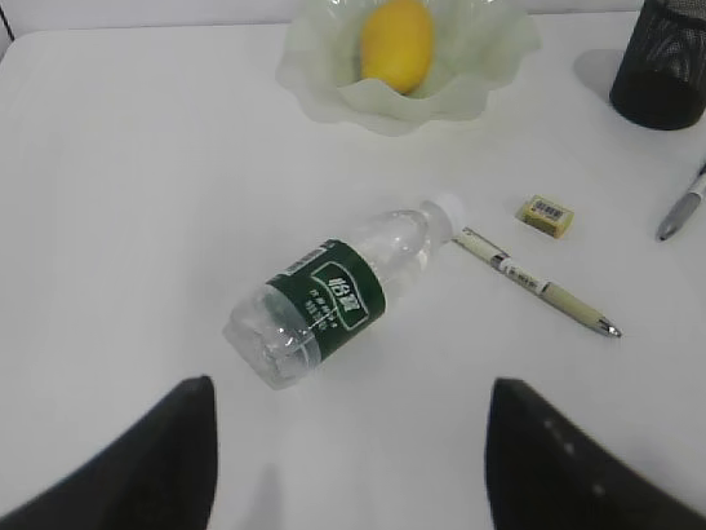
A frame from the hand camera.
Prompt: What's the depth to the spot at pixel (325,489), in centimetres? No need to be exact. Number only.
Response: 35

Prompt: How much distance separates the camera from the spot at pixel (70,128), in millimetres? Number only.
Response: 545

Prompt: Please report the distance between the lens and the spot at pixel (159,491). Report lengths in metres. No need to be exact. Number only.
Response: 0.09

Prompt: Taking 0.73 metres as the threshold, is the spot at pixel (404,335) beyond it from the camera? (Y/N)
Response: N.

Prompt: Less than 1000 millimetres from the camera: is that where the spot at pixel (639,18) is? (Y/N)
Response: Y.

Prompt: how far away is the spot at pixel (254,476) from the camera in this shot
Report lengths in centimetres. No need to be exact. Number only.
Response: 35

